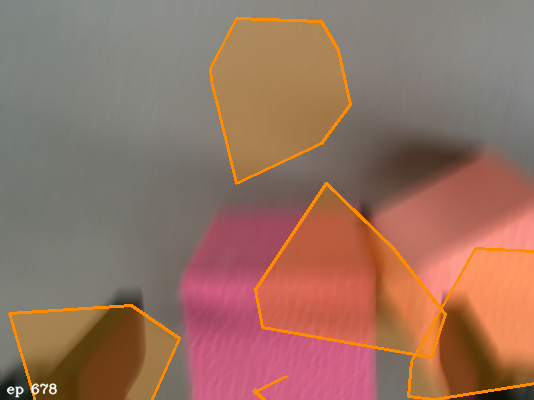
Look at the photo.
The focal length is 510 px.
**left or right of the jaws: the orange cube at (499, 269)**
Right.

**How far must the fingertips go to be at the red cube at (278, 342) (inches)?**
0.3 inches.

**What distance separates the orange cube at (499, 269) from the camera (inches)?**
6.0 inches.

